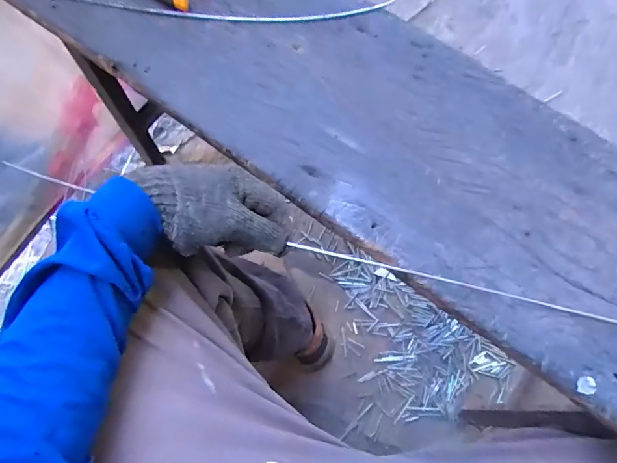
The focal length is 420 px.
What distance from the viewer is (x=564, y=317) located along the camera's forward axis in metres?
0.39

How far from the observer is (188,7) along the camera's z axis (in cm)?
48.1

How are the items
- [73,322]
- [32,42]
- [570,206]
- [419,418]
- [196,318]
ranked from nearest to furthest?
1. [73,322]
2. [196,318]
3. [570,206]
4. [32,42]
5. [419,418]

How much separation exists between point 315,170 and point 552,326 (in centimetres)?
27.0

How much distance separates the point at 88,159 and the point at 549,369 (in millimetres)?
825

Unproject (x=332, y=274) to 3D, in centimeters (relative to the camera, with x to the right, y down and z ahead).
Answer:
(4.8, 8.1, 81.2)

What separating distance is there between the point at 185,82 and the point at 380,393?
0.60 metres

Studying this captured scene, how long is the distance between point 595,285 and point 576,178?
0.11 m

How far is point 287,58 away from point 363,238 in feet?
0.72

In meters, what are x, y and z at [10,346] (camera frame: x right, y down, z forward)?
(-0.180, 0.070, 0.267)

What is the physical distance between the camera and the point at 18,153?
67.1cm

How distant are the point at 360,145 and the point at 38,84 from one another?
55.8 cm

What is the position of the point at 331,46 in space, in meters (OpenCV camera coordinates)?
(0.027, -0.210, 0.468)

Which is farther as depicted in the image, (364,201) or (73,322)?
(364,201)

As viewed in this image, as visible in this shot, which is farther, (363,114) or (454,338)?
(454,338)

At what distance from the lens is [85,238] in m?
0.29

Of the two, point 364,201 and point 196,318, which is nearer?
point 196,318

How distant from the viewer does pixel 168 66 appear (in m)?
0.46

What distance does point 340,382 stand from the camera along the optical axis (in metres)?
0.77

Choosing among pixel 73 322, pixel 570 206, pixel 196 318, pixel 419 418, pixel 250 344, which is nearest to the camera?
pixel 73 322

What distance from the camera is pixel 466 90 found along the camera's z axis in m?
0.45

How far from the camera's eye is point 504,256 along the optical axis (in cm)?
40.2

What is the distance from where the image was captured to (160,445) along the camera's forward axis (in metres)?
0.32
